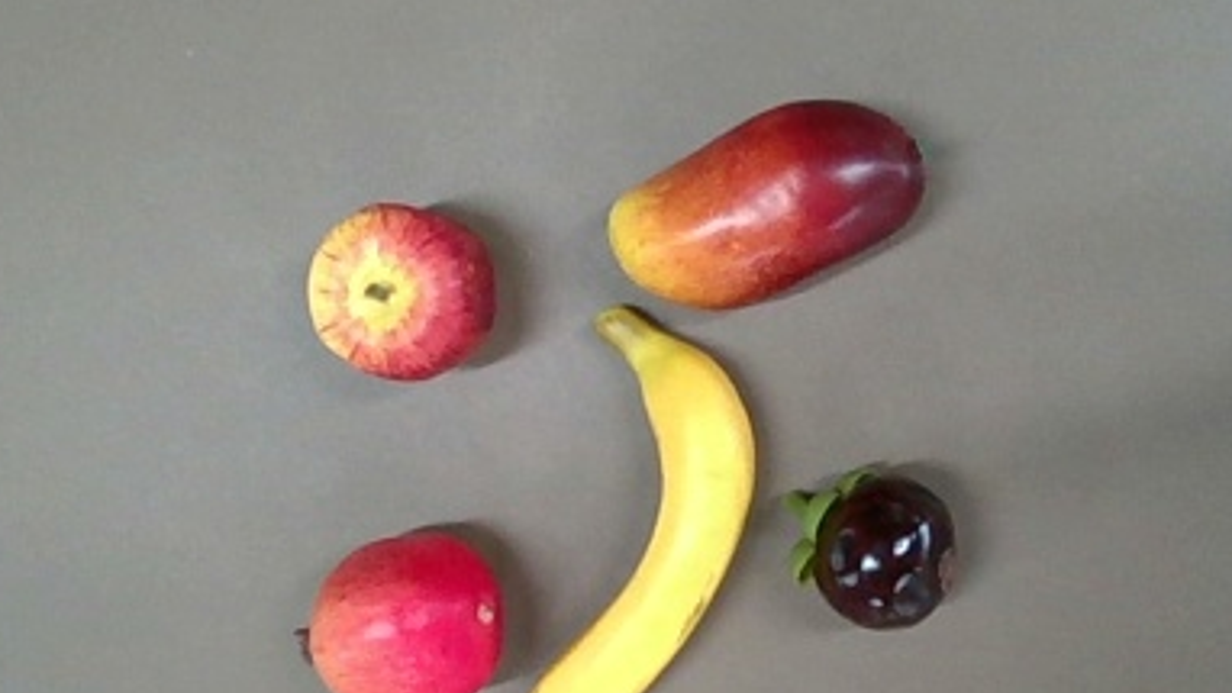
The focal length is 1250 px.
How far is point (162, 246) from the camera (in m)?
0.55
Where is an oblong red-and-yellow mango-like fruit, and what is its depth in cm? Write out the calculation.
Location: (807, 182)
Endpoints: (630, 276), (907, 132)
Size in pixels = √((907 − 630)² + (276 − 132)²) = 312 px
True size ≈ 11.8 cm
Depth = focal length × true size / size in pixels = 1250 × 11.8 / 312 = 47.3 cm
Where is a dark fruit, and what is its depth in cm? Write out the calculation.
Location: (878, 530)
Endpoints: (798, 549), (953, 549)
Size in pixels = 953 − 798 = 155 px
True size ≈ 6.2 cm
Depth = focal length × true size / size in pixels = 1250 × 6.2 / 155 = 50.0 cm
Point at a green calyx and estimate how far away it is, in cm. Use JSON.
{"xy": [807, 504], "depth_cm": 52.0}
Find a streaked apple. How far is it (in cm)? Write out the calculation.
Location: (398, 278)
Endpoints: (308, 291), (495, 291)
Size in pixels = 495 − 308 = 187 px
True size ≈ 7.1 cm
Depth = focal length × true size / size in pixels = 1250 × 7.1 / 187 = 47.5 cm
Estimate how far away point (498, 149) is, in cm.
52.5
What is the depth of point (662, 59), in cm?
51.0
